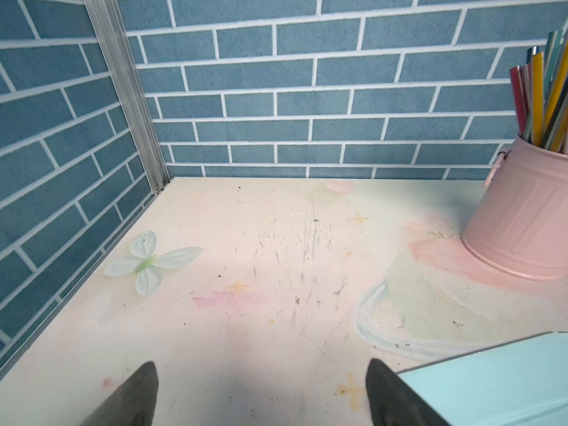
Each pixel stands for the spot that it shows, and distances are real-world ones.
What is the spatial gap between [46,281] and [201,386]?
26.1 centimetres

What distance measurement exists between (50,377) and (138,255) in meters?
0.143

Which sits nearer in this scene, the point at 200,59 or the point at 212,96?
the point at 200,59

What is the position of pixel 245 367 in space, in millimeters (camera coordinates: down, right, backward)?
(122, -33, -191)

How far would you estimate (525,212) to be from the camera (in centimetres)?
25.2

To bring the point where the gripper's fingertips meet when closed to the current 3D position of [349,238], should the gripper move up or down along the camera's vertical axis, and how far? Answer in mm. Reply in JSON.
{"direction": "up", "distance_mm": 25}

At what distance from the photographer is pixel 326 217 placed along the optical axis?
1.190 feet

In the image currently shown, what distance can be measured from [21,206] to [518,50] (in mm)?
667

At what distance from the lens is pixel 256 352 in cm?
20.2

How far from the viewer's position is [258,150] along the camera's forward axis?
48.2 centimetres

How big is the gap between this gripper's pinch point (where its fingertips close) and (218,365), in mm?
129

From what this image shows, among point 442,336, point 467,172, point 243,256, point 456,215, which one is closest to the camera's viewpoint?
point 442,336

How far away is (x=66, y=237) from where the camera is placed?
0.302 m

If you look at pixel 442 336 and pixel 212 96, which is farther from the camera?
pixel 212 96

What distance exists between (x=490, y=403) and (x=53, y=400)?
33.7cm

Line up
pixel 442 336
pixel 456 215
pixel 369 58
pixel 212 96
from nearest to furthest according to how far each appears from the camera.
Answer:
pixel 442 336 < pixel 456 215 < pixel 369 58 < pixel 212 96

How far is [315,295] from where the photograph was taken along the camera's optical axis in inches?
9.89

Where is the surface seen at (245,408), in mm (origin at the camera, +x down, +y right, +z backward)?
(137, -29, -167)

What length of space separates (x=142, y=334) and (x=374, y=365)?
218 millimetres

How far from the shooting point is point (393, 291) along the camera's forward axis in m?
0.258

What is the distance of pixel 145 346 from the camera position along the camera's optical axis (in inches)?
7.93

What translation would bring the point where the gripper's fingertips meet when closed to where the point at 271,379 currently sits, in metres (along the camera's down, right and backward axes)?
(0.068, 0.000, -0.095)

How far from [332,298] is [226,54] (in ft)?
1.266

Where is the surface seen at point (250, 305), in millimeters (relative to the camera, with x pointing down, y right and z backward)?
(91, -35, -240)

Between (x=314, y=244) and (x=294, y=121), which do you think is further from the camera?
(x=294, y=121)

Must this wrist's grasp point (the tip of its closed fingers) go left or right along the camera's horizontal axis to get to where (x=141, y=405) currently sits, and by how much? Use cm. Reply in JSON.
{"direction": "left", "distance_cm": 3.6}

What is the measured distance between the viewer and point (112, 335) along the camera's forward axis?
0.688 ft
